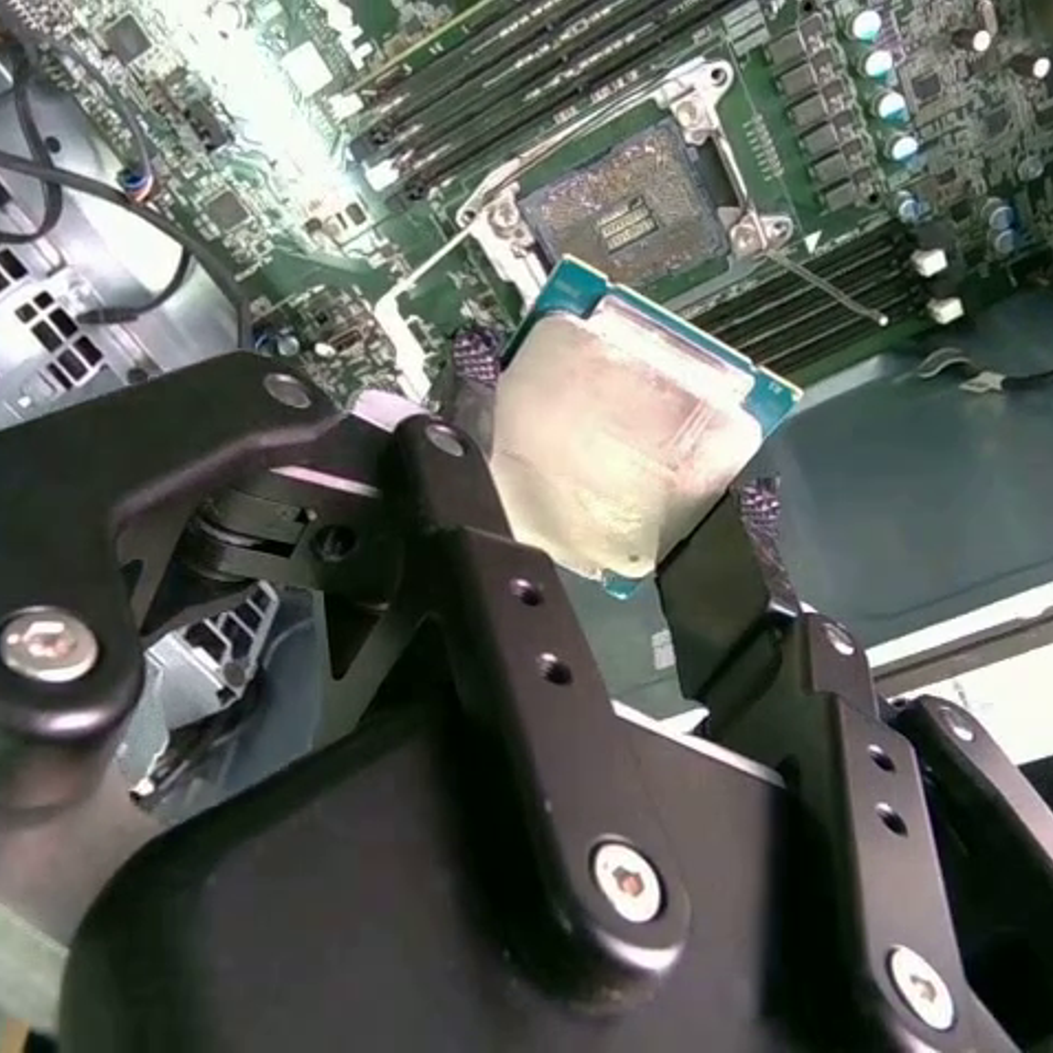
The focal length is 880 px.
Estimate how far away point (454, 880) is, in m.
0.06
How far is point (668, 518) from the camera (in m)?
0.15
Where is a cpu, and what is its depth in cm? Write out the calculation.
Location: (624, 437)
Opposite edges: (503, 370), (715, 497)
Span in pixels = sqrt((715 - 503)**2 + (497 - 370)**2) = 247 px
True span ~ 4.1 cm
Depth = focal length * true span / span in pixels = 880 * 4.1 / 247 = 14.6 cm
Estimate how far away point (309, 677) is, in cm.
37.2
